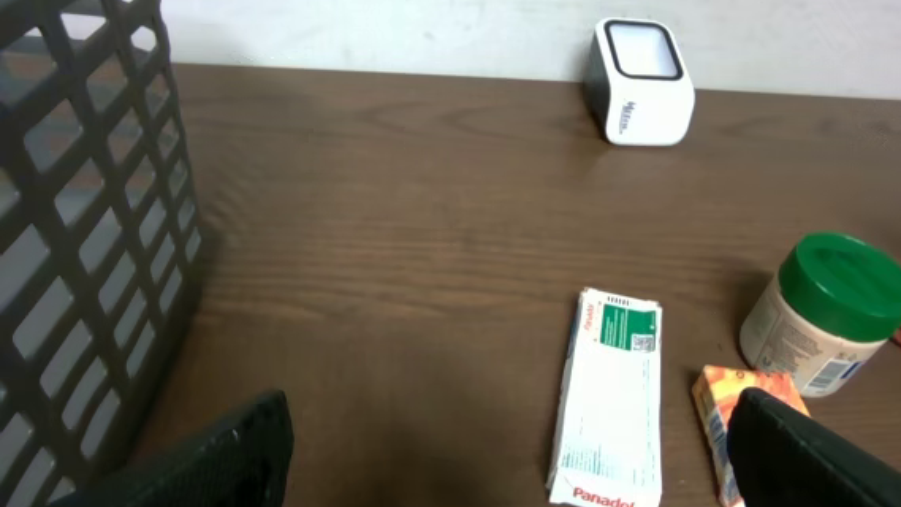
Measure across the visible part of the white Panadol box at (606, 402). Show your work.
Actual span ≈ 5.2 cm
Endpoints: (561, 396), (657, 410)
Apparent span = sqrt((657 - 561)^2 + (410 - 396)^2) = 97 px
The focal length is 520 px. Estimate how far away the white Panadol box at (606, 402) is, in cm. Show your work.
Distance = focal length * actual span / apparent span = 520 * 5.2 / 97 = 27.9 cm
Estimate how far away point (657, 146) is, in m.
0.533
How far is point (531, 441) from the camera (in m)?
0.281
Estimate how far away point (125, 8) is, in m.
0.202
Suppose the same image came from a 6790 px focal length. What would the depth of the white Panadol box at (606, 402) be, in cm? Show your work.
Distance = focal length * actual span / apparent span = 6790 * 5.2 / 97 = 364.0 cm
